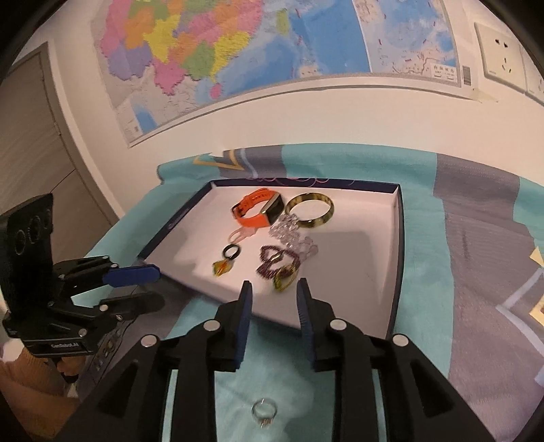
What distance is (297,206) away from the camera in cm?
27.6

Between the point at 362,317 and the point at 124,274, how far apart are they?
0.215 meters

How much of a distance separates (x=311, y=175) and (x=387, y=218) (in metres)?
0.162

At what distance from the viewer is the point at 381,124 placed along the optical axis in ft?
0.799

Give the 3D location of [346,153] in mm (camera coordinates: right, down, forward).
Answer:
(113, -126, 289)

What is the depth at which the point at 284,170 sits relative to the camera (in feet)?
1.185

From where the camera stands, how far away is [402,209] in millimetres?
181

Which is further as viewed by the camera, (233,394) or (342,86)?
(342,86)

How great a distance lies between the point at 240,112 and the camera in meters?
0.339

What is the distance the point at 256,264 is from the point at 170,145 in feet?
1.551

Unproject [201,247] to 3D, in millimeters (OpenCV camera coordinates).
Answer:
(-97, 16, 269)

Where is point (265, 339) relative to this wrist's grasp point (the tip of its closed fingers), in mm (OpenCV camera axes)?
(-8, 51, 30)

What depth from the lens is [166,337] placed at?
7.06 inches

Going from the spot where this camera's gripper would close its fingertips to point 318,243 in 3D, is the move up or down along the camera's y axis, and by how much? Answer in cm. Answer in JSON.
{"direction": "up", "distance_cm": 2.7}

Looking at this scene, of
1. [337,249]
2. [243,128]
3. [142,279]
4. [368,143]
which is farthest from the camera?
[243,128]

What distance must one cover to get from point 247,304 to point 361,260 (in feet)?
0.443

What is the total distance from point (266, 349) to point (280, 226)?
0.145m

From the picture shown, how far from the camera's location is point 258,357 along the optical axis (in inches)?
5.86

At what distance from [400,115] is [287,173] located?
21.9 cm

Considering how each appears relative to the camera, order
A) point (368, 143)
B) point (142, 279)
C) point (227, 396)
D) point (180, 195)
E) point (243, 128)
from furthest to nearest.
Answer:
point (180, 195) > point (243, 128) > point (368, 143) > point (142, 279) > point (227, 396)

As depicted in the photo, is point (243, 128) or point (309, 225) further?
point (243, 128)

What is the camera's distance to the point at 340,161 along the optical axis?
29.9 cm

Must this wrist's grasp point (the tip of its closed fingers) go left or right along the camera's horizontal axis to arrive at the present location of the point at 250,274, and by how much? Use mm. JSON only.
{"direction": "left", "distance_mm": 25}

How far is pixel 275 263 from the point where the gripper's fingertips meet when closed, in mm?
85

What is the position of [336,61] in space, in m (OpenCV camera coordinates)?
(0.089, -0.244, 0.205)

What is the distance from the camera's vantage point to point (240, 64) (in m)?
0.264

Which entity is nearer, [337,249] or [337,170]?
[337,249]
